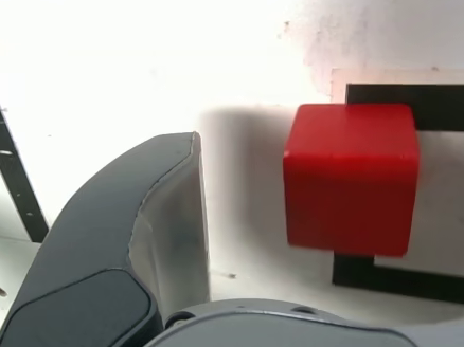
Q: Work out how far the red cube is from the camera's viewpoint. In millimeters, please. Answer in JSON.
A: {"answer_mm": 124}
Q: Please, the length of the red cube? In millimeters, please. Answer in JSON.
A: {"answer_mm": 54}
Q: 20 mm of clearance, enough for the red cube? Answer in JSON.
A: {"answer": false}
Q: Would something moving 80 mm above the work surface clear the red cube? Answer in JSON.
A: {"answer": true}
